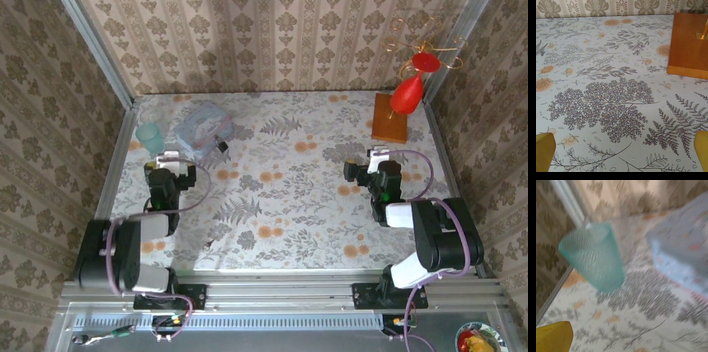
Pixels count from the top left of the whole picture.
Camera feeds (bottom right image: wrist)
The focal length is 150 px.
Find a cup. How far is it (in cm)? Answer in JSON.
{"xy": [594, 259], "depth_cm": 19.5}
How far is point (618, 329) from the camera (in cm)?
20.7
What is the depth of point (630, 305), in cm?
23.1
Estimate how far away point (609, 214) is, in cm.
48.1
